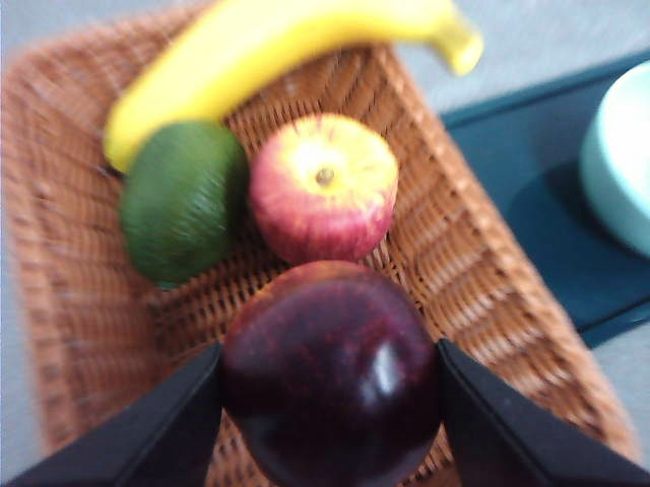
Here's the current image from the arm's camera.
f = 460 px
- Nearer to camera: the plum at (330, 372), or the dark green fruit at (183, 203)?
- The plum is closer.
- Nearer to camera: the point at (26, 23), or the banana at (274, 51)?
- The banana at (274, 51) is closer.
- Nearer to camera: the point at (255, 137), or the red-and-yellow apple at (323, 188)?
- The red-and-yellow apple at (323, 188) is closer.
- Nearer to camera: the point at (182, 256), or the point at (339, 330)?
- The point at (339, 330) is closer.
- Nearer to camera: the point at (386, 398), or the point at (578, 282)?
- The point at (386, 398) is closer.
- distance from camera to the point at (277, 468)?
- About 10.1 cm from the camera.
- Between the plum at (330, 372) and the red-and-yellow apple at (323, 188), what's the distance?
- Estimated: 11.3 cm.
